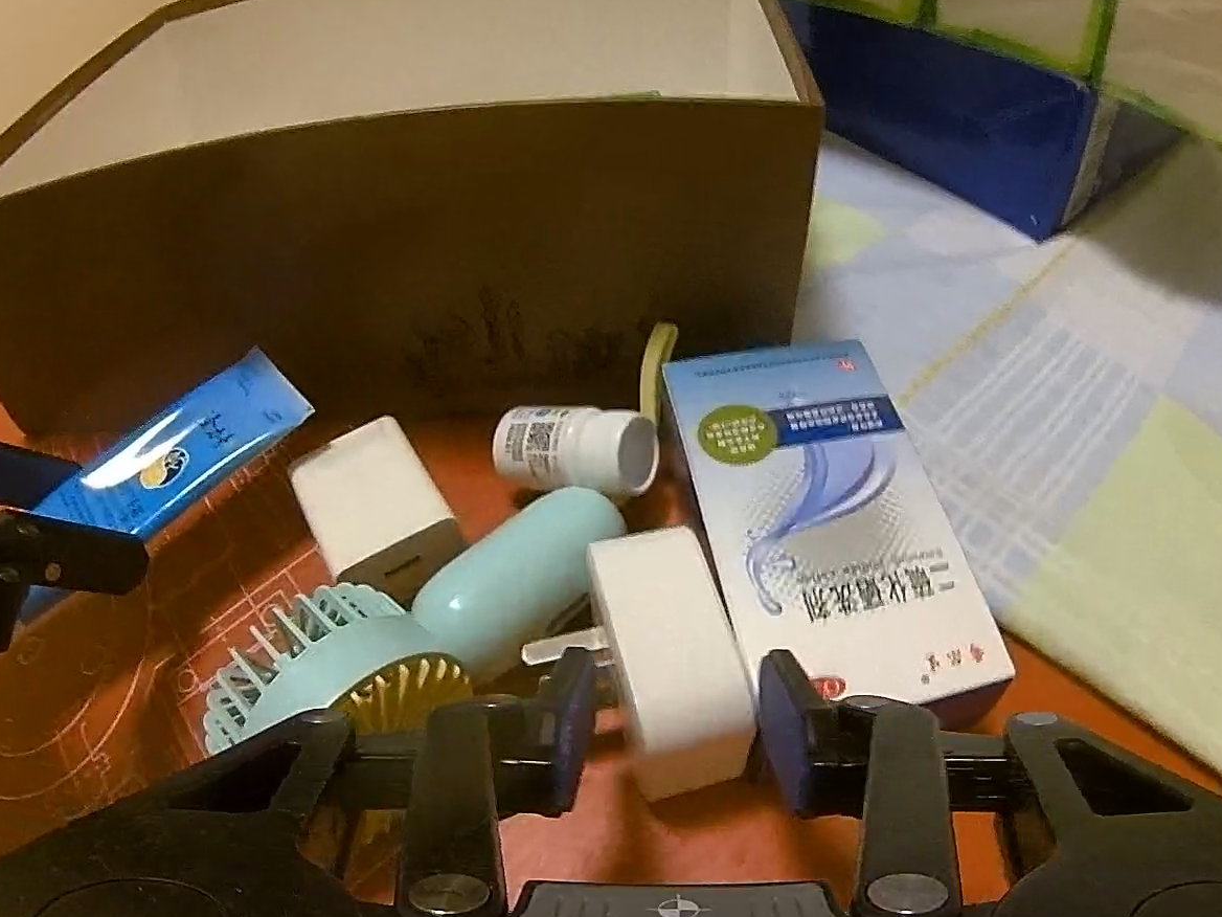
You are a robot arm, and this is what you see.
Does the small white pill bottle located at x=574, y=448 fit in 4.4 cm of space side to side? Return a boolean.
True

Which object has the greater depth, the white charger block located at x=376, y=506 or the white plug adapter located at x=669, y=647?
The white charger block.

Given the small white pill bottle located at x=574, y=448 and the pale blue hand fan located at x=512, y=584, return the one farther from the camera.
The small white pill bottle.

